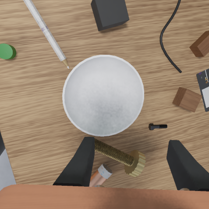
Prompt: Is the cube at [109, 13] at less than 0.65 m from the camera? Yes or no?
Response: Yes

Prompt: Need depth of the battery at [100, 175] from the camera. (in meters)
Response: The battery at [100, 175] sits about 0.357 m away.

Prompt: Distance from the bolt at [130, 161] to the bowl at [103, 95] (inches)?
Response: My estimate is 5.1 in.

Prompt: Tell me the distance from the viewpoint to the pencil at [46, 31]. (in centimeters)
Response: The camera is 30.2 cm from the pencil at [46, 31].

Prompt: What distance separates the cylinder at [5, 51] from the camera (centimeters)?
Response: Around 28.9 cm.

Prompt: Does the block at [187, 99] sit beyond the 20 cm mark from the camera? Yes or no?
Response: Yes

